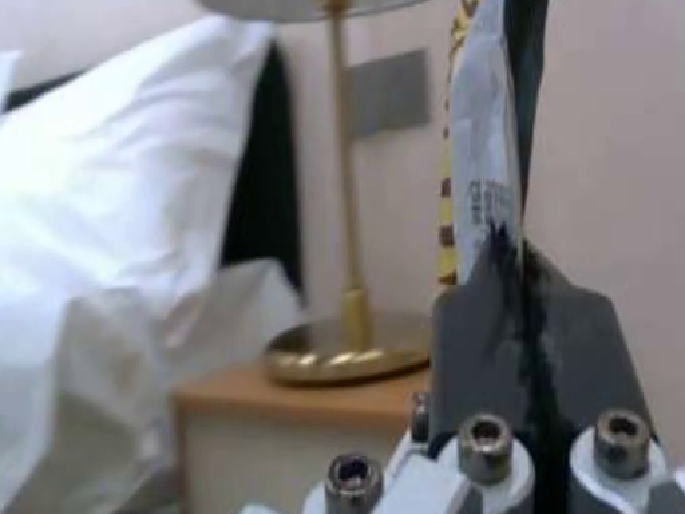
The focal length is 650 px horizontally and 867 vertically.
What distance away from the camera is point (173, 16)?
1.343m

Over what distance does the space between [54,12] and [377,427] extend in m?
1.232

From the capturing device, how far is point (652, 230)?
851 mm

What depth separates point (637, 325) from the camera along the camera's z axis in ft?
2.847

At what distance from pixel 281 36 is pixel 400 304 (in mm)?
426

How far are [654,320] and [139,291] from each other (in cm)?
71.6

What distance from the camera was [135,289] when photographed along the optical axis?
0.954 meters

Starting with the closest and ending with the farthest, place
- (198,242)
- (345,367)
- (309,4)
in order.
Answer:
(345,367) → (309,4) → (198,242)

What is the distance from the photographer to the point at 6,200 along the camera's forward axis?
1119 millimetres

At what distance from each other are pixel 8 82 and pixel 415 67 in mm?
1005

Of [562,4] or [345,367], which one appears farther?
[562,4]

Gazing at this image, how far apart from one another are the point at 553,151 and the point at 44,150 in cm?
79.9

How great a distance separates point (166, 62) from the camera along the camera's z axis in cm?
114.3

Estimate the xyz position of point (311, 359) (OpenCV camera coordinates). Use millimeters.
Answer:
(-33, 87, 757)

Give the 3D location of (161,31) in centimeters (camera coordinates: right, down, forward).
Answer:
(-34.7, -33.2, 136.2)

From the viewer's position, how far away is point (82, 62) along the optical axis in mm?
1510

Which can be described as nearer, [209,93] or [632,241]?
[632,241]

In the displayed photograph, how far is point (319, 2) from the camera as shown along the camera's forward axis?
0.810 m

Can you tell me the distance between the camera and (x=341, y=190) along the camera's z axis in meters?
0.831

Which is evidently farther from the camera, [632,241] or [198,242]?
[198,242]

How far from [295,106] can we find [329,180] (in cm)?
12.8

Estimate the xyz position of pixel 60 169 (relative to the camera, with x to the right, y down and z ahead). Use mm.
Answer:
(-425, -101, 1090)

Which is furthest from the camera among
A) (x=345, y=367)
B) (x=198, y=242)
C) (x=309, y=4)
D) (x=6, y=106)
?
(x=6, y=106)
